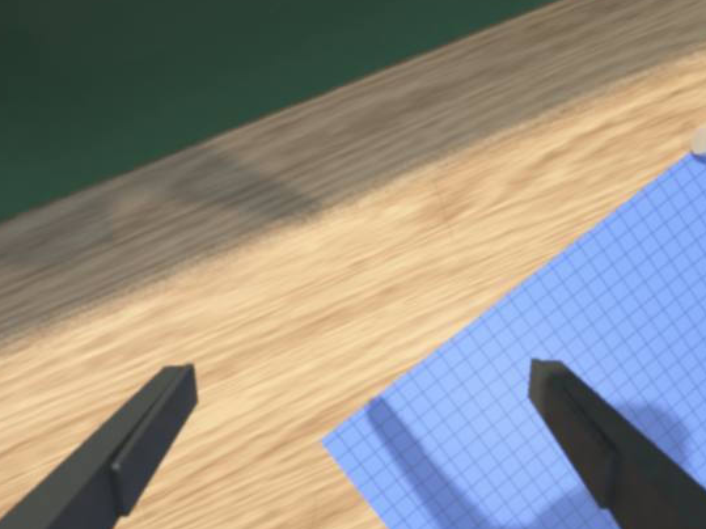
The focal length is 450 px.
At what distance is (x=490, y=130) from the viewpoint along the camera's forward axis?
8.82 inches

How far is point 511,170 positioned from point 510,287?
59 mm

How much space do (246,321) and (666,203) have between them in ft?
0.736

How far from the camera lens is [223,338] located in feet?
0.714

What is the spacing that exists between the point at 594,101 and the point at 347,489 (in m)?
0.233

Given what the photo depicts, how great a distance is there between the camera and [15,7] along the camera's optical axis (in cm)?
33.7

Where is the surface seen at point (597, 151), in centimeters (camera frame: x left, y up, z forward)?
(-12.7, 5.9, 22.9)

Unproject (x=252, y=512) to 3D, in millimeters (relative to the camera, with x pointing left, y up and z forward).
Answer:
(49, -120, 222)

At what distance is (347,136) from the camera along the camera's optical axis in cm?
21.8

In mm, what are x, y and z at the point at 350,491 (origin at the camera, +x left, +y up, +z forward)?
(1, -112, 226)

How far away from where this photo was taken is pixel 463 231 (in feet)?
0.739

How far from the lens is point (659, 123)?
23.2cm

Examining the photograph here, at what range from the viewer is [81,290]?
0.693ft

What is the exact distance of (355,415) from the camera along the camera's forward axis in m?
0.224

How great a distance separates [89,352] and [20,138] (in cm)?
45.6

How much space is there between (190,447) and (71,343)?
7.3 cm

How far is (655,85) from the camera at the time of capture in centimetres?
23.1

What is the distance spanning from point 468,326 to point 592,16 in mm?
172
